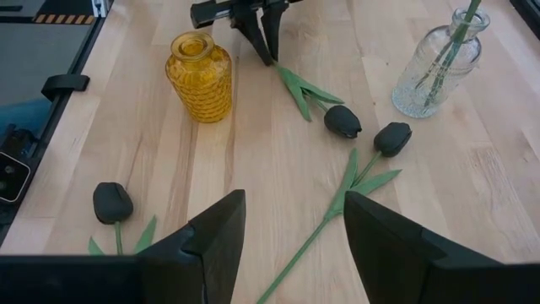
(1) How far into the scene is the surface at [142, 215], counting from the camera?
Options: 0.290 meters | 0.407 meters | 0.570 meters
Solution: 0.290 meters
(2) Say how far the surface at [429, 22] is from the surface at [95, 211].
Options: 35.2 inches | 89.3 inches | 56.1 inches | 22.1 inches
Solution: 22.1 inches
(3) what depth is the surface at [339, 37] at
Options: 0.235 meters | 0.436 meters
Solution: 0.436 meters
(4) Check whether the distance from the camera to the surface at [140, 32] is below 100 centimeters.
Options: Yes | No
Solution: Yes
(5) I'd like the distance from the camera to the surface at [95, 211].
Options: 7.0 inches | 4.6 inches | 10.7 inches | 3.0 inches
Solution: 10.7 inches
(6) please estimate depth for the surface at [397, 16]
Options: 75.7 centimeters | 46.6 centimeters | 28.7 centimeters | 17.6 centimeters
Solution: 46.6 centimeters
